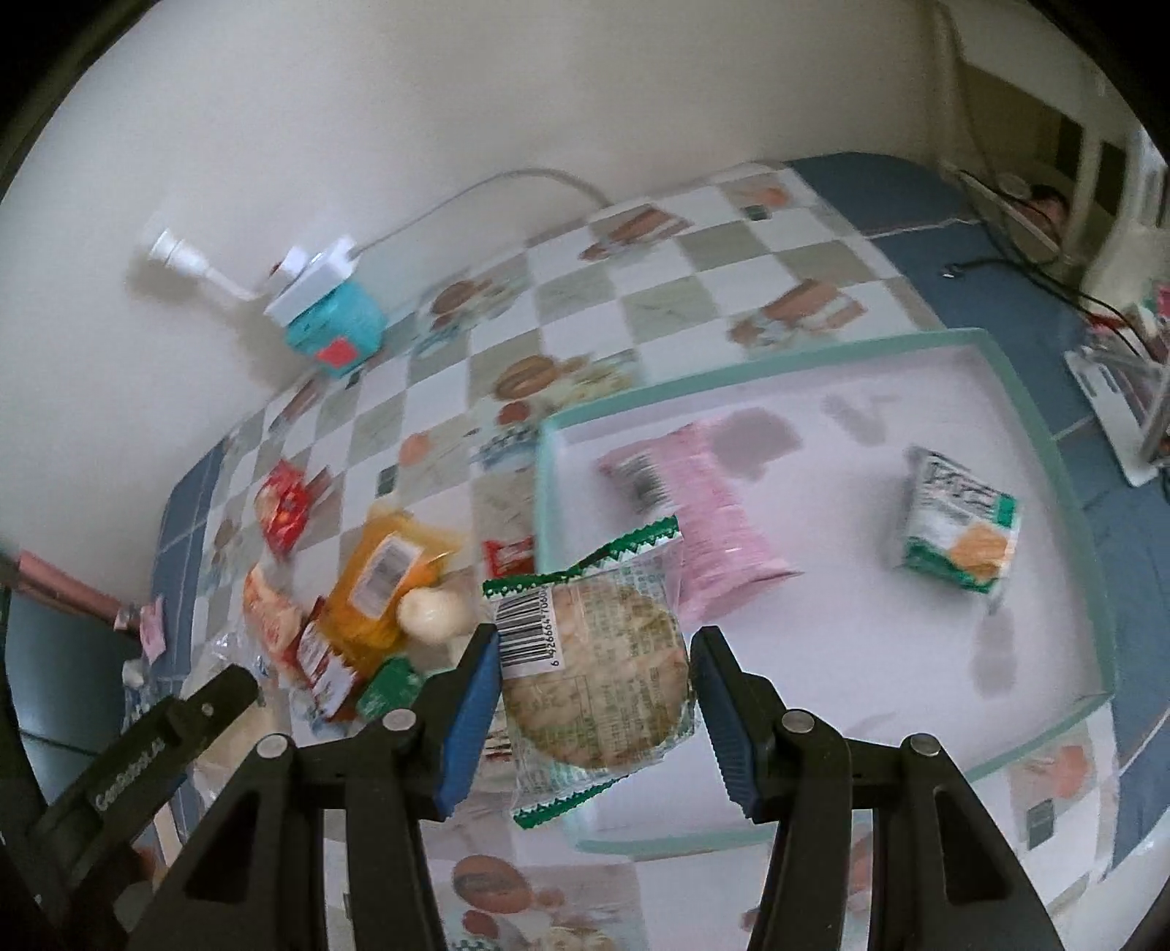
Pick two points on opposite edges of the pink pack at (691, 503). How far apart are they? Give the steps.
Actual size ≈ 8.9 cm
Edge pixels: (656, 438), (744, 602)
Apparent size = √((744 − 656)² + (602 − 438)²) = 186 px
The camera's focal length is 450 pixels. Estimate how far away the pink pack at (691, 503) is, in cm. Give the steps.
Depth = focal length × actual size ÷ apparent size = 450 × 8.9 ÷ 186 = 21.5 cm
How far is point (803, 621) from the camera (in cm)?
19.5
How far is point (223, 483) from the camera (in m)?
0.459
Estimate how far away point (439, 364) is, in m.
0.365
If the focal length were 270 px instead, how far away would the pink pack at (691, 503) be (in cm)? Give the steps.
Depth = focal length × actual size ÷ apparent size = 270 × 8.9 ÷ 186 = 12.9 cm
